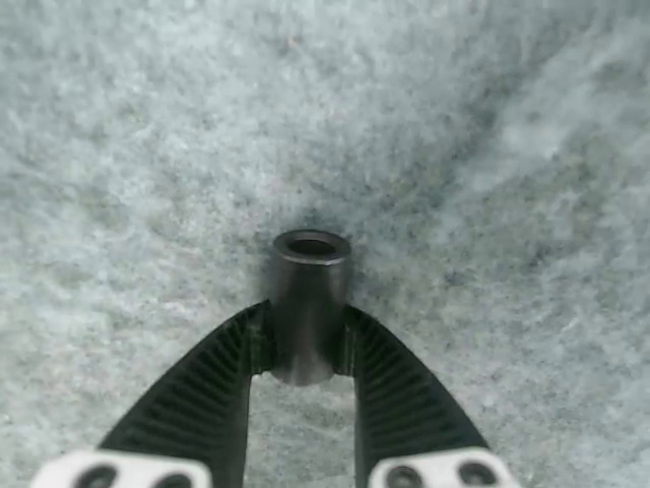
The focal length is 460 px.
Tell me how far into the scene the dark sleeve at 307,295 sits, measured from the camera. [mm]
102 millimetres
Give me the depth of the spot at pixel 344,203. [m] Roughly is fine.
0.11 metres
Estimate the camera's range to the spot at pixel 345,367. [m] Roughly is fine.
0.11 metres
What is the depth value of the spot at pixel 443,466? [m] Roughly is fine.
0.08 metres
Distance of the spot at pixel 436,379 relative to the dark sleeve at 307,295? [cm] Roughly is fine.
3 centimetres
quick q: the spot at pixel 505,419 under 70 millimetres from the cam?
no
